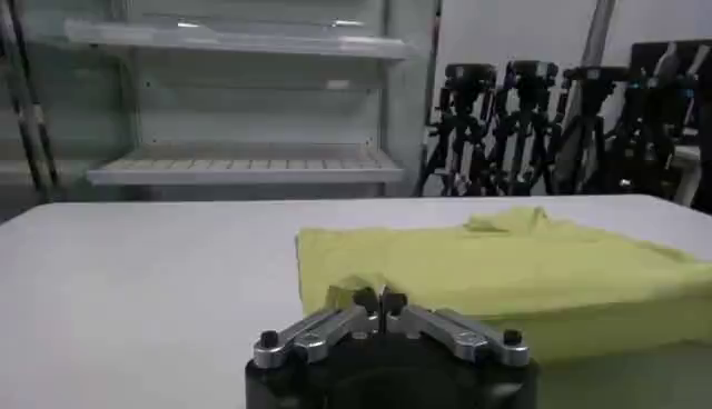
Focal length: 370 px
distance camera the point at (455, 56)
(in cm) 163.1 cm
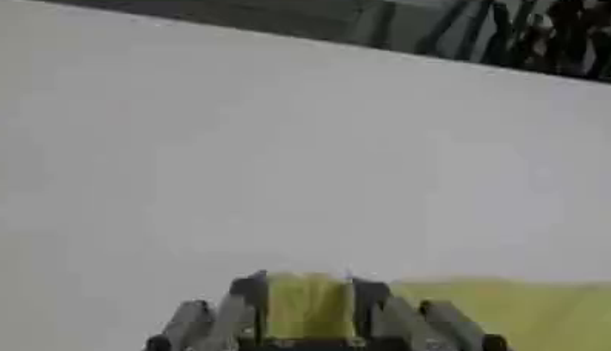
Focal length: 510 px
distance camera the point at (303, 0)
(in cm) 121.0 cm
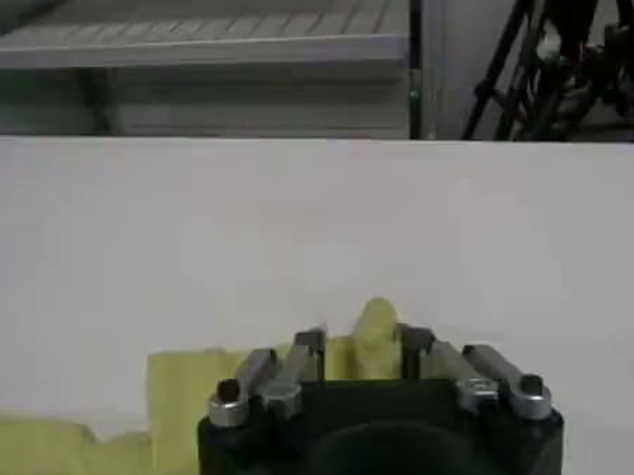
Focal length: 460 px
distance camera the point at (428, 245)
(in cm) 27.0 cm
